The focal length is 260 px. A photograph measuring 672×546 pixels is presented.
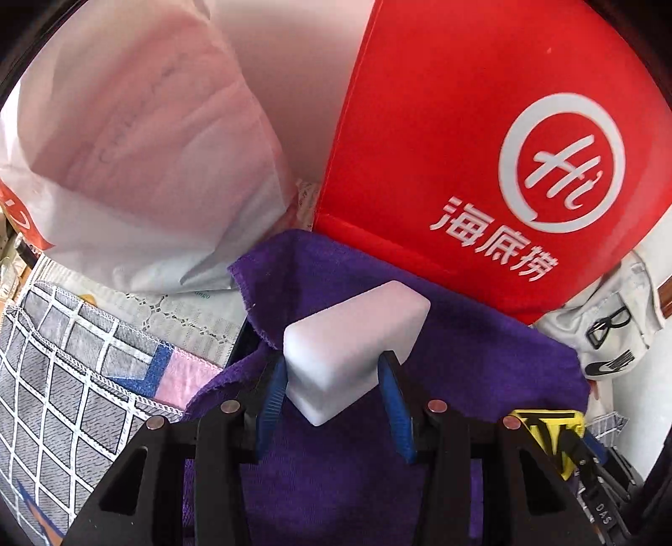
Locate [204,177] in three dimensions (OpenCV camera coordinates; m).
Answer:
(-0.057, -0.051, 0.097)

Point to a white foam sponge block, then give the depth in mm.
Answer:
(357, 340), 109 mm

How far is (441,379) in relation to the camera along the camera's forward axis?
6.77 inches

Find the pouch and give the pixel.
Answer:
[546,424]

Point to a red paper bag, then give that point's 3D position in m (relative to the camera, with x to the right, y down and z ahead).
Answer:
(483,147), at (0.068, -0.065, 0.089)

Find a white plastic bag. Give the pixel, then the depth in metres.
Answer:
(139, 160), 0.064 metres

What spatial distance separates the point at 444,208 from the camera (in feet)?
0.41

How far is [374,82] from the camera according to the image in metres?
0.08

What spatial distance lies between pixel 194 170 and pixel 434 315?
6.84 inches

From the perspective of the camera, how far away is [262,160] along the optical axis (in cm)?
12.3

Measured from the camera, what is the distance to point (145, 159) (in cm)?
6.7

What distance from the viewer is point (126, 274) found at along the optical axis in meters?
0.12

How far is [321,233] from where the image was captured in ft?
0.56

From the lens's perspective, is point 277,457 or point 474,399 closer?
point 277,457

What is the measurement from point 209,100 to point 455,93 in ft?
0.33

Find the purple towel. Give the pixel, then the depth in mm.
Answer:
[483,361], 186 mm

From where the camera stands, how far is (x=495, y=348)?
189mm

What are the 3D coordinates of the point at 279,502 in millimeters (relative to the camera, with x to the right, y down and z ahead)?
(-30, 118, 107)

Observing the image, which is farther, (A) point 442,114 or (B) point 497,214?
(B) point 497,214

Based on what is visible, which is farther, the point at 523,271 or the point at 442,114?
the point at 523,271

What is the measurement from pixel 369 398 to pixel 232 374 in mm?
88

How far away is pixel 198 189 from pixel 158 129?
3.8 cm
